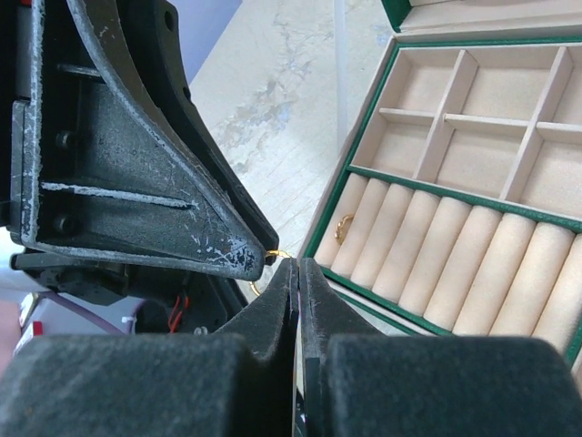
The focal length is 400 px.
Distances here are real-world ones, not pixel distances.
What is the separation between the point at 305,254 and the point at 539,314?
0.434ft

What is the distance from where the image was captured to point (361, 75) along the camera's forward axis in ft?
1.15

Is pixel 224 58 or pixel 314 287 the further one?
pixel 224 58

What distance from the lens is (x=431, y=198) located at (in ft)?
0.69

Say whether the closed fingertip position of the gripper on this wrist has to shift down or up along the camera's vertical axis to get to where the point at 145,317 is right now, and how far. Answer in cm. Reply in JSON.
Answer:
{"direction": "down", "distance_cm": 9.6}

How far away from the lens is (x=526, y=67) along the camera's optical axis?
8.09 inches

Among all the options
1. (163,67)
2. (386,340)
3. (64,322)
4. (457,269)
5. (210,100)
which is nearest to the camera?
(386,340)

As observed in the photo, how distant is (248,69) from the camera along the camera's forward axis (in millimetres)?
483

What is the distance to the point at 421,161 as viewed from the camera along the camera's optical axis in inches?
8.56

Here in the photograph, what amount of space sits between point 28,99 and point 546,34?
226 mm

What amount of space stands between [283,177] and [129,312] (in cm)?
25.8

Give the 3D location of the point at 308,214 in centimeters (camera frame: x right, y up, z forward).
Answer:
(1.6, 0.3, 34.3)

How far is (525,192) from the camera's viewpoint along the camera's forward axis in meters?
0.19

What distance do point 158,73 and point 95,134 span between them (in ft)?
0.13

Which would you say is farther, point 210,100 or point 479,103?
point 210,100

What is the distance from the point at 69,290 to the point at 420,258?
0.918ft

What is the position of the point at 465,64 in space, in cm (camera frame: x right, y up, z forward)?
(9.9, 8.7, 22.1)

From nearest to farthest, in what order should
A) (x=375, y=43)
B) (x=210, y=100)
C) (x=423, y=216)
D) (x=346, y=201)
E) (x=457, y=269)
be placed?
1. (x=457, y=269)
2. (x=423, y=216)
3. (x=346, y=201)
4. (x=375, y=43)
5. (x=210, y=100)

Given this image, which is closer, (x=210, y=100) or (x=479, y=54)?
(x=479, y=54)

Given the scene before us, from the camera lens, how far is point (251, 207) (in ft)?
0.55

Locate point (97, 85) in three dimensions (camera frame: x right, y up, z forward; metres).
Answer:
(-0.066, 0.046, 0.137)

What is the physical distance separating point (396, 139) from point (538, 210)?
106 millimetres

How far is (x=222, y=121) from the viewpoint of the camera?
488mm

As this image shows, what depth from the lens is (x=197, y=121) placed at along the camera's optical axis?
0.17 metres

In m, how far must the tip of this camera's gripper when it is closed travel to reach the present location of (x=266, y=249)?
0.02

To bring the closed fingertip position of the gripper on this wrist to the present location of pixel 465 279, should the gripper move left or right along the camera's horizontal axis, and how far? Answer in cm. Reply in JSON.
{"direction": "right", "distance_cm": 8.0}

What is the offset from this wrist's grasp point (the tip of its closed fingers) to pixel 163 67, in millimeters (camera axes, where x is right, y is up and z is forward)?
(-54, 78, 12)
